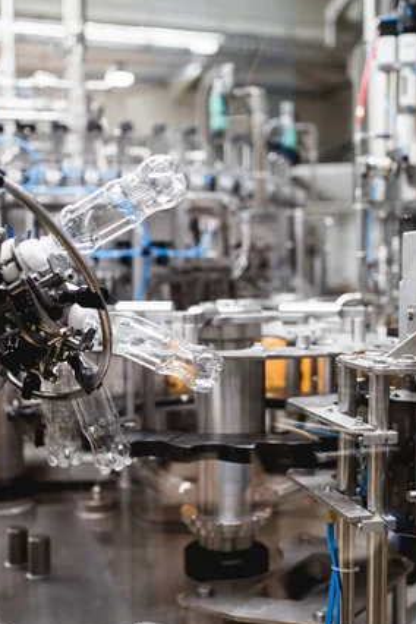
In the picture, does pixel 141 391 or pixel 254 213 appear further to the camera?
pixel 254 213

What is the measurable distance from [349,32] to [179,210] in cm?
293

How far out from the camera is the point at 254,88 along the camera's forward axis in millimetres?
3989

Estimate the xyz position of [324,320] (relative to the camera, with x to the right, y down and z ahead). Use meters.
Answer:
(0.28, 0.02, 1.75)

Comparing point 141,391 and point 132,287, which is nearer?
point 141,391

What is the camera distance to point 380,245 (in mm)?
2628

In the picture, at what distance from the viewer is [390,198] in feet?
7.78

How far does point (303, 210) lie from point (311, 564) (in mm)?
3526

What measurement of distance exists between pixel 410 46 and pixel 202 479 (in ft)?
4.50

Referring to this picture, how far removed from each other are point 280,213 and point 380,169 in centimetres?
166

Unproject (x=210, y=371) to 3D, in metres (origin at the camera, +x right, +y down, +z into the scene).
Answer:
(0.00, 0.09, 1.10)

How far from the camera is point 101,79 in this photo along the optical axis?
17.8 ft

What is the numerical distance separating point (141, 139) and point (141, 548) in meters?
3.28

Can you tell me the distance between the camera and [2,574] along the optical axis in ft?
4.95

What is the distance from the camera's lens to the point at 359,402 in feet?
3.72

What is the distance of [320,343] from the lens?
4.59 feet

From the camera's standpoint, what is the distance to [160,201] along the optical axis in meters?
1.15

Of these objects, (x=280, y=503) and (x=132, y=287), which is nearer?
(x=280, y=503)

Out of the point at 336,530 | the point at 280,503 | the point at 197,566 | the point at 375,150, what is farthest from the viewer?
the point at 375,150

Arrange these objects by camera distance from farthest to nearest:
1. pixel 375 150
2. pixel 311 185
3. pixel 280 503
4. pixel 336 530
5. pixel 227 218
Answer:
pixel 311 185
pixel 227 218
pixel 375 150
pixel 280 503
pixel 336 530

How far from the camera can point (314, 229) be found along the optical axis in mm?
5409

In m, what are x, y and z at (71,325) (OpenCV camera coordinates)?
(-0.19, 0.02, 1.02)

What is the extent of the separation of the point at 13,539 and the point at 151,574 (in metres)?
0.31
